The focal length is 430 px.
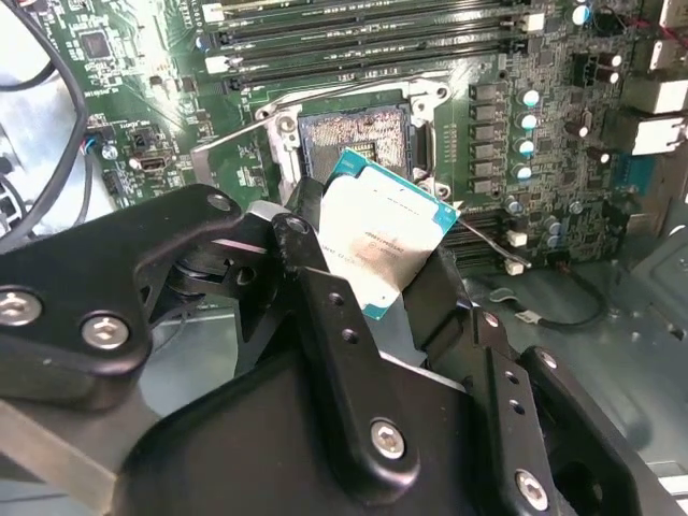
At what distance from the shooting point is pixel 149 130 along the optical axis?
228 mm

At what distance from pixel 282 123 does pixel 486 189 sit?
122 millimetres

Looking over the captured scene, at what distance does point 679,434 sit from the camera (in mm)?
166

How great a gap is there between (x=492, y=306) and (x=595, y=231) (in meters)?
0.084

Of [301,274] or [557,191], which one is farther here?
[557,191]

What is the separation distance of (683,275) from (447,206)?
142 millimetres

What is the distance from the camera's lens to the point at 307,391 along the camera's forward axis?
7.5 cm

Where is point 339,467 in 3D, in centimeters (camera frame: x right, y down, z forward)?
(0.0, 3.1, 6.2)

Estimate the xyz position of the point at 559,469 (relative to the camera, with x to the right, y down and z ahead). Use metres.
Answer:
(0.051, 0.050, 0.098)

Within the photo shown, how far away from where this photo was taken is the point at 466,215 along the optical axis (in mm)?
260

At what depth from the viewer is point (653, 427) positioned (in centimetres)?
17.1

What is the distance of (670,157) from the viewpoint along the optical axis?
0.730 feet

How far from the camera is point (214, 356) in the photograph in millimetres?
249

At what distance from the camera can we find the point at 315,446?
2.60 inches

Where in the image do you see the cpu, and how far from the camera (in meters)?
[385,239], 0.147 meters

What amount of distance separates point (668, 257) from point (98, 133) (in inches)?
11.91

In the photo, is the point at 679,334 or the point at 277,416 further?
the point at 679,334

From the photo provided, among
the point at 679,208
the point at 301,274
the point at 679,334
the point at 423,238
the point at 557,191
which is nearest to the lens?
the point at 301,274
